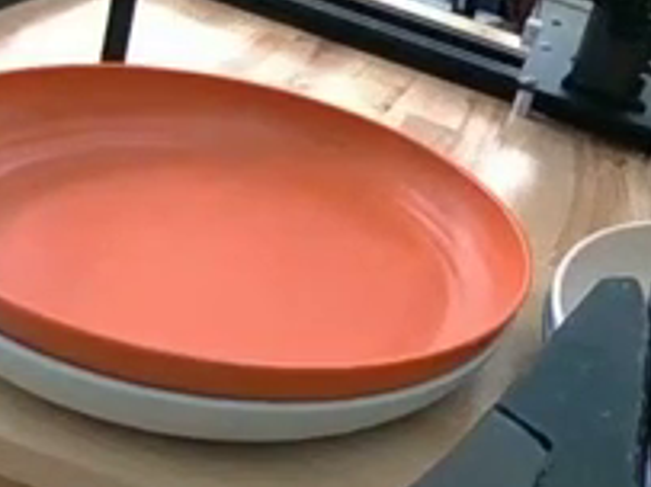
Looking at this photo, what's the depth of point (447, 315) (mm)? 346 millimeters.
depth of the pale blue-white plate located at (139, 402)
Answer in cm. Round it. Its depth is about 27 centimeters.
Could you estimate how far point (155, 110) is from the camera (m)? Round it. 0.42 meters or so.
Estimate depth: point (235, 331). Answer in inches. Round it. Looks like 13 inches.
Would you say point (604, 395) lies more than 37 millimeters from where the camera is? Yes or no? Yes.
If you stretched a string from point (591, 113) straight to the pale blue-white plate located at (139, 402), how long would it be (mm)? About 519 millimeters, straight-line.
